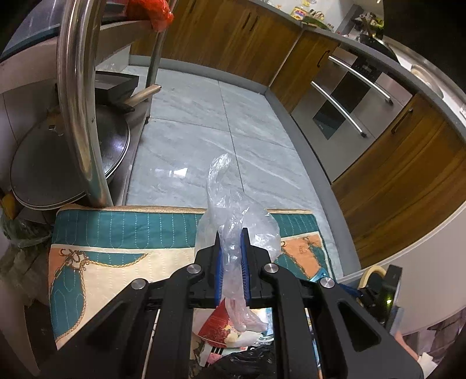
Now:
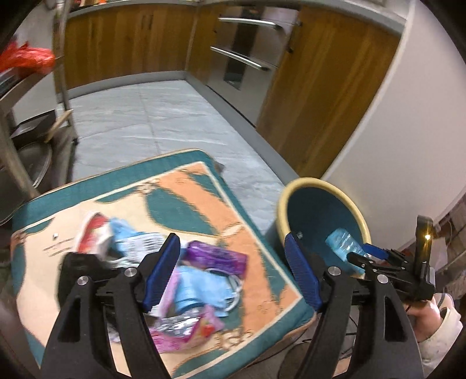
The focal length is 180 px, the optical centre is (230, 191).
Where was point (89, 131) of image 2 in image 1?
[163, 113]
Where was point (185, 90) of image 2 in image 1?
[264, 108]
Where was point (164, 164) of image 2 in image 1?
[289, 224]
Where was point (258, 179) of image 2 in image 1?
hidden
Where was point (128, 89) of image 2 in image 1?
[208, 82]
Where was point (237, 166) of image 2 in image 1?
hidden
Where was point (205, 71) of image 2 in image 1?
[293, 99]
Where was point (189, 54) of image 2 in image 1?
[278, 73]
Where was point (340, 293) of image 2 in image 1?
on the gripper
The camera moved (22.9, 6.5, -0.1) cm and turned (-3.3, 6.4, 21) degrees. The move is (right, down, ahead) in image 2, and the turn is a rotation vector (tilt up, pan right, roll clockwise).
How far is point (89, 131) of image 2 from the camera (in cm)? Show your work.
In image 1: (163, 113)
Lens distortion: too large to triangulate
Depth ≈ 69.5 cm
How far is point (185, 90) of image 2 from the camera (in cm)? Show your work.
In image 1: (264, 108)
Lens distortion: too large to triangulate
Depth ≈ 121.9 cm
